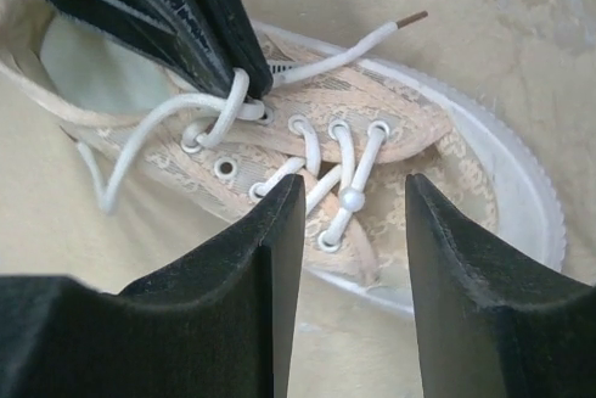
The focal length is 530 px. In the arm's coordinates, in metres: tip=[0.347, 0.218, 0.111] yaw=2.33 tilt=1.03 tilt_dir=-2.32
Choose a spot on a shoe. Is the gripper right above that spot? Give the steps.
Shoe: pixel (358, 123)
Spot straight below the gripper: (366, 186)
Error right in the picture ≈ -0.003 m
Error up in the picture ≈ 0.024 m
Picture right, in the arm's axes = (cos(yaw), sin(yaw)) = (cos(2.33), sin(2.33)) = (-0.688, 0.725)
Picture up, in the arm's axes = (-sin(yaw), cos(yaw)) = (-0.725, -0.688)
Move = error right × picture right + error up × picture up = -0.003 × (-0.688, 0.725) + 0.024 × (-0.725, -0.688) = (-0.015, -0.019) m
New position = tip + move = (0.347, 0.218) + (-0.015, -0.019) = (0.332, 0.199) m
Distance to move = √((-0.015)² + (-0.019)²) = 0.024 m
Lined up (within 0.02 m)? 0.024 ≥ 0.02, so no
